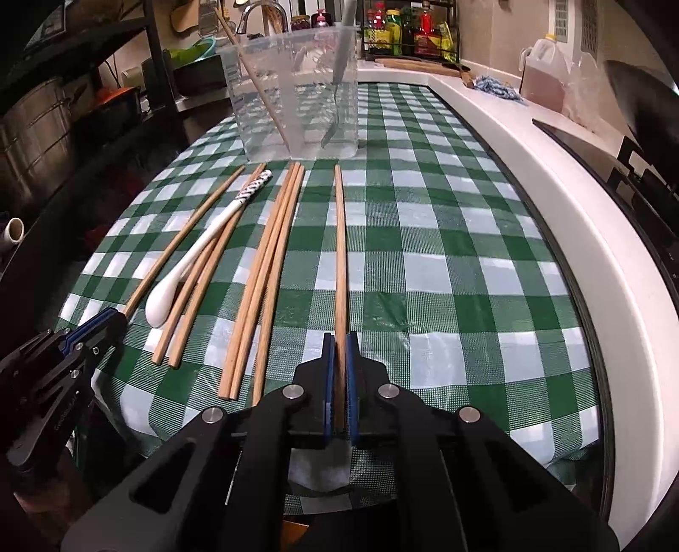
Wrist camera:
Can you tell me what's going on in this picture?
A black gripper is reaching over a kitchen surface covered in a green and white checkered cloth, where several wooden chopsticks and a white spoon are laid out in front of a clear plastic container.
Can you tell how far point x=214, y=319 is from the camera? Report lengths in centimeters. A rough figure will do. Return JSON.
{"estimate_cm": 15}
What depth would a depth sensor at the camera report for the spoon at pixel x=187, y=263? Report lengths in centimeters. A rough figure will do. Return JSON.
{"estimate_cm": 17}
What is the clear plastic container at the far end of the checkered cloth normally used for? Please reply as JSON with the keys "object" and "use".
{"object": "clear plastic container", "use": "holding or storing things"}
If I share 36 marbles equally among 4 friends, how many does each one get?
Each friend gets 9 marbles.
